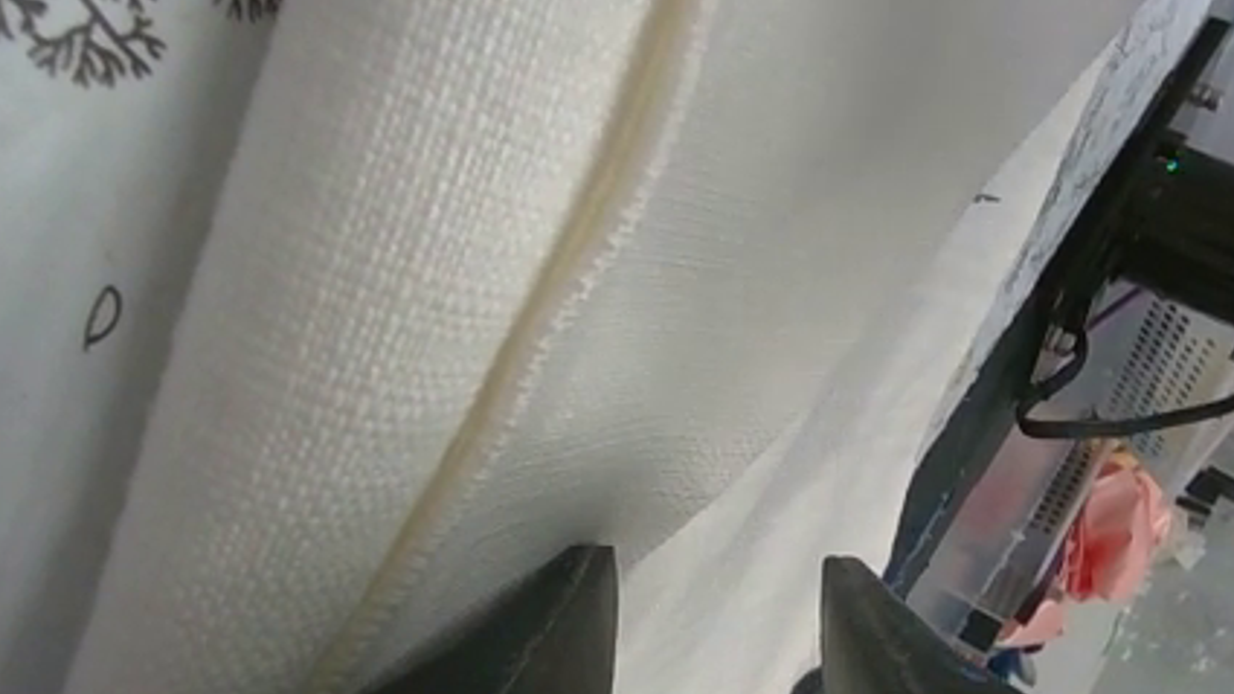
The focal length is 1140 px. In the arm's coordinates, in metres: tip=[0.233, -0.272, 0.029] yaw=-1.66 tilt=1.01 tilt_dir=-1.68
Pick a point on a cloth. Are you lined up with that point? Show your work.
Cloth: pixel (669, 30)
Where the gripper would land if lowered straight down: (644, 542)
Error right in the image ~ -0.008 m, after correcting for the viewing angle (in raw pixels, the point is right of the landing spot)
Error up in the image ~ 0.084 m
Image right, in the arm's axes = (cos(yaw), sin(yaw)) = (cos(-1.66), sin(-1.66)) = (-0.089, -0.996)
Image up, in the arm's axes = (-sin(yaw), cos(yaw)) = (0.996, -0.089)
Move = error right * image right + error up * image up = -0.008 * (-0.089, -0.996) + 0.084 * (0.996, -0.089) = (0.084, 0.000) m
Target = tip + move = (0.233, -0.272) + (0.084, 0.000) = (0.317, -0.272) m
Distance to move = sqrt(0.084**2 + 0.000**2) = 0.084 m
Lined up (within 0.02 m)? 0.084 >= 0.02, so no
